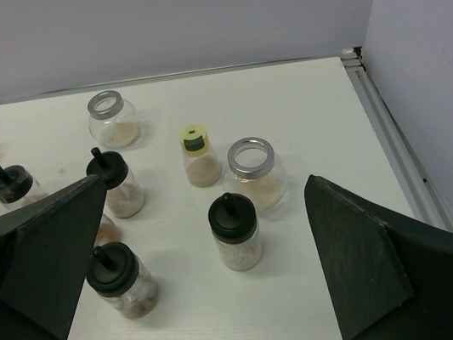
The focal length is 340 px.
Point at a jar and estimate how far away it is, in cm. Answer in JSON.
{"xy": [114, 121], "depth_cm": 64.6}
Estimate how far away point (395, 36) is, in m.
0.636
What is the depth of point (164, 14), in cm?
75.4
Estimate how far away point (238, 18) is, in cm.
75.9
